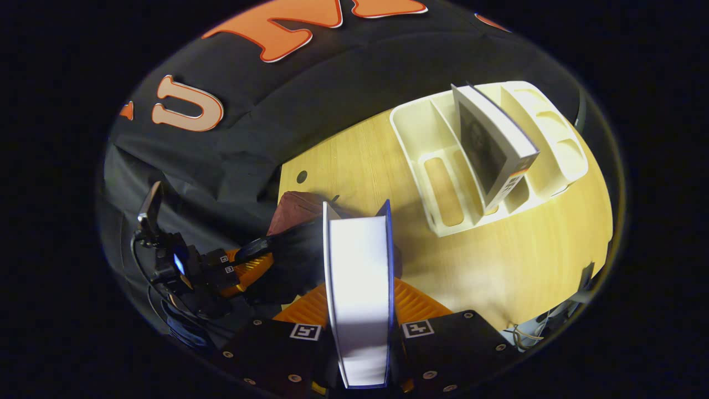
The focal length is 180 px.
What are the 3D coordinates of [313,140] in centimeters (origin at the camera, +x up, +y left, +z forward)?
(25.9, 15.2, 58.7)

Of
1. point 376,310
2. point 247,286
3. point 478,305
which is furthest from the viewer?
point 478,305

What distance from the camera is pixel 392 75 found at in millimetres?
320

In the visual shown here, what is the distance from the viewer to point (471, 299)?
0.869 ft

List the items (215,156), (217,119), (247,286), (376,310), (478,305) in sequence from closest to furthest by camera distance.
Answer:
(376,310)
(247,286)
(478,305)
(217,119)
(215,156)

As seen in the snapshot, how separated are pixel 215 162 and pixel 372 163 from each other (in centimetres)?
65.3

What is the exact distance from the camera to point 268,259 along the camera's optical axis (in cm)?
23.4

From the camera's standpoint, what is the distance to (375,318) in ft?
0.27

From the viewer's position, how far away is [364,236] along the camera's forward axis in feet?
0.32

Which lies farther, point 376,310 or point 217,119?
point 217,119

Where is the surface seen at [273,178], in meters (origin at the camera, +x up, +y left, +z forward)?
(0.133, 0.370, 0.732)

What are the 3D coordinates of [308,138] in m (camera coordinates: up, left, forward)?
(0.256, 0.163, 0.556)

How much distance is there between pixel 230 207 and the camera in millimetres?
619

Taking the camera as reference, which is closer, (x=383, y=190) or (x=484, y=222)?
(x=484, y=222)

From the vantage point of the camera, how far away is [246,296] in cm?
20.5

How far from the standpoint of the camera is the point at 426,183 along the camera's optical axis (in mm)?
392

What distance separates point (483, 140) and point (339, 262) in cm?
25.0

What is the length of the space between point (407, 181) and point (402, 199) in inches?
2.13

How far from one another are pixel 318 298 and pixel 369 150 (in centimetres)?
49.1

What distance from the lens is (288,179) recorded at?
26.34 inches

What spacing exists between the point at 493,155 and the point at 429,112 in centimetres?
16.3

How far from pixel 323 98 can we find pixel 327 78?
7.8cm

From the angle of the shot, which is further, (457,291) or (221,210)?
(221,210)
